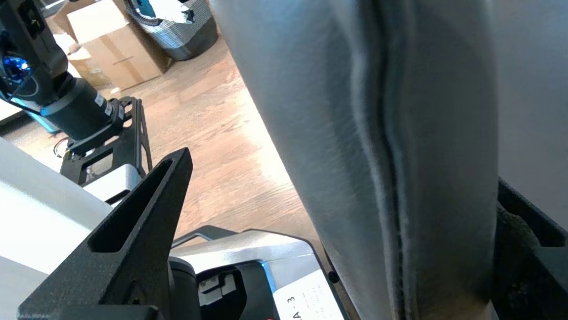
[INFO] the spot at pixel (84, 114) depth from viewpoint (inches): 19.8
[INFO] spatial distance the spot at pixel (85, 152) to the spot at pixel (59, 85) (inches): 4.4
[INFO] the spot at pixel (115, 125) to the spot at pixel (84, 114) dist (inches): 1.9
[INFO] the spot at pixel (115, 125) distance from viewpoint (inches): 21.2
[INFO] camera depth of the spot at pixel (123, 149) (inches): 20.4
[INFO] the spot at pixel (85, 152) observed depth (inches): 20.7
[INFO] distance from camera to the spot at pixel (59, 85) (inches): 19.6
